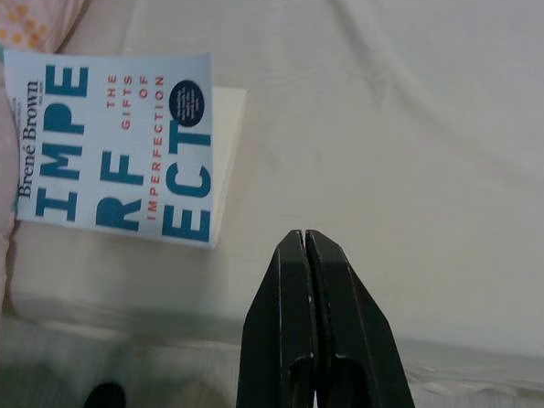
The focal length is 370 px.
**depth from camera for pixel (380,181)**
Approx. 31.6 centimeters

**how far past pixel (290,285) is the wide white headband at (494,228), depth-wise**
I don't see the wide white headband anywhere in the frame.

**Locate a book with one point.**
(117,154)

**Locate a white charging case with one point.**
I don't see the white charging case anywhere in the frame.

